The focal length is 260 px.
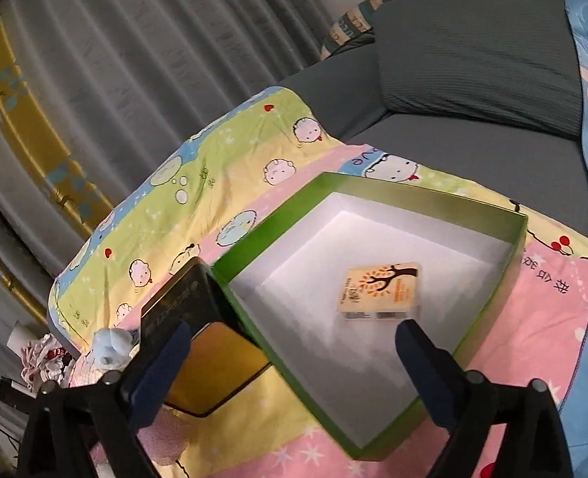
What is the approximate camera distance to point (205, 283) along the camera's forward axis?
252 millimetres

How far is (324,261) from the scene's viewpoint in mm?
313

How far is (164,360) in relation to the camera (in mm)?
77

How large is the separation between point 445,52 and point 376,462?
66.6 centimetres

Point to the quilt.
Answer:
(251, 473)

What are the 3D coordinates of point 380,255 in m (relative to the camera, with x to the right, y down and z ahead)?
(0.095, 0.018, 0.277)

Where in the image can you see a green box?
(308, 382)

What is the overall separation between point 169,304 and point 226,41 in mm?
1066

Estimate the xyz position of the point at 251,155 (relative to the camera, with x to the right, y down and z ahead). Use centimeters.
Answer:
(-9.6, -19.3, 57.3)

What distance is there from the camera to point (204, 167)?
22.81 inches

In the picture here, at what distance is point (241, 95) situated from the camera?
94.9 centimetres

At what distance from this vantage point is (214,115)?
93.5 cm

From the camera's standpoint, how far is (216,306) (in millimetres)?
216

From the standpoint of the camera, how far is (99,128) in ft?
2.396

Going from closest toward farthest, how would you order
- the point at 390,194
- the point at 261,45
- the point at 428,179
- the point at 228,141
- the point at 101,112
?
the point at 390,194, the point at 428,179, the point at 228,141, the point at 101,112, the point at 261,45

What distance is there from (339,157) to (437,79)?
29.7cm

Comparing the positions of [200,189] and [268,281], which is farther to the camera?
[200,189]

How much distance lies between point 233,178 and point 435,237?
0.457m

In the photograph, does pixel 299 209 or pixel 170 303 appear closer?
pixel 170 303
